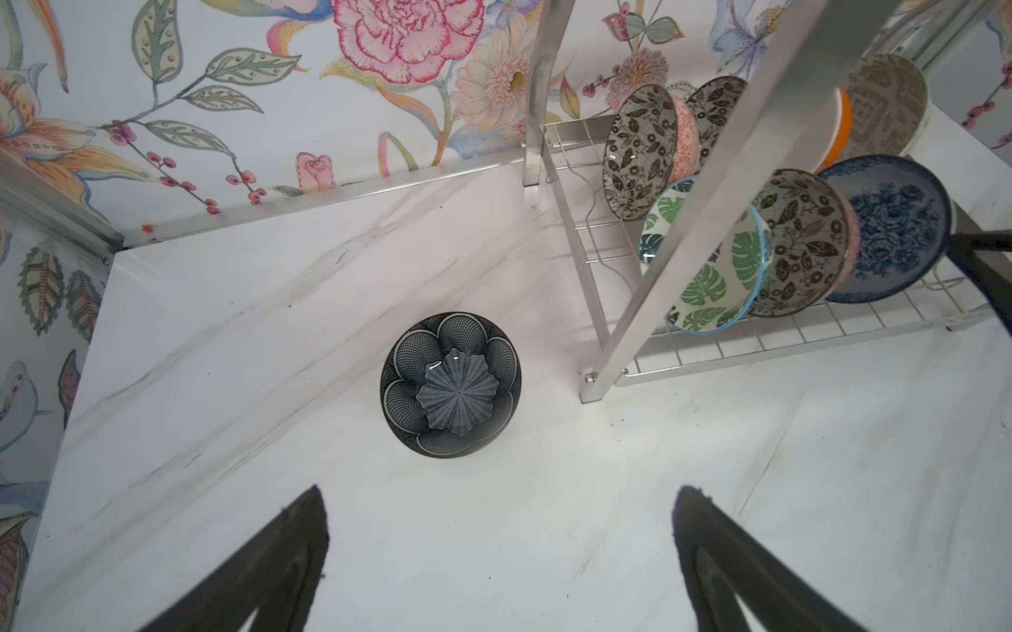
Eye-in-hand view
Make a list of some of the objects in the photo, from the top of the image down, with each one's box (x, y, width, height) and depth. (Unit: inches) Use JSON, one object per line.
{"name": "metal dish rack", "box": [525, 0, 468, 402], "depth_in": 4.4}
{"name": "beige patterned bowl", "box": [838, 54, 92, 108], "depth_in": 13.5}
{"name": "black patterned bowl", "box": [603, 85, 75, 136], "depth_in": 15.3}
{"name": "orange white bowl", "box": [781, 86, 71, 87], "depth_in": 12.3}
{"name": "blue floral bowl", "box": [820, 155, 132, 148], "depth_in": 11.7}
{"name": "black patterned bowl", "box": [748, 169, 112, 149], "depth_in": 11.5}
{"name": "green leaf bowl", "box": [638, 176, 133, 158], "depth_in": 11.3}
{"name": "black patterned bowl", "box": [380, 312, 141, 146], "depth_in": 13.0}

